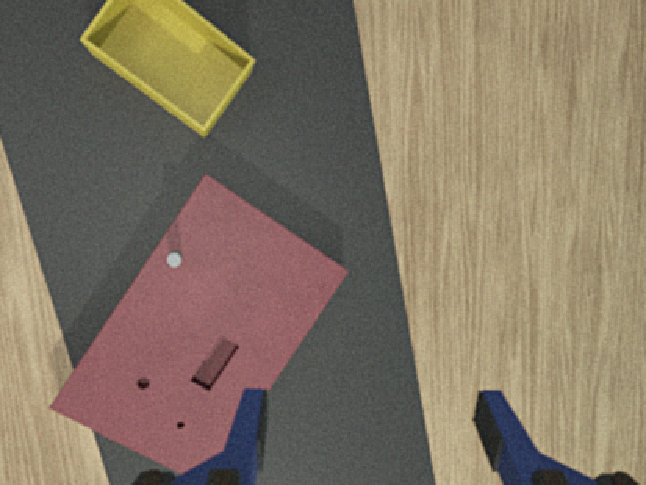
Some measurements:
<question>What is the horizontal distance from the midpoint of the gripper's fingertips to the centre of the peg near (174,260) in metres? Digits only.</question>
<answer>0.07</answer>
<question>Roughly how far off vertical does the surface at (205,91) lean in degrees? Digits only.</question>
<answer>90</answer>
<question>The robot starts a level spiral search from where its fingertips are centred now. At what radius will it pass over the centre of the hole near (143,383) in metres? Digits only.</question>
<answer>0.11</answer>
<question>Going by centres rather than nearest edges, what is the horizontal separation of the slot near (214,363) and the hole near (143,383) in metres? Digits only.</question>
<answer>0.05</answer>
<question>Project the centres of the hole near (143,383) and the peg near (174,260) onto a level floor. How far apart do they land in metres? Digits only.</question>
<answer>0.09</answer>
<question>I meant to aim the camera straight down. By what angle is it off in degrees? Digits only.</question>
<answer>14</answer>
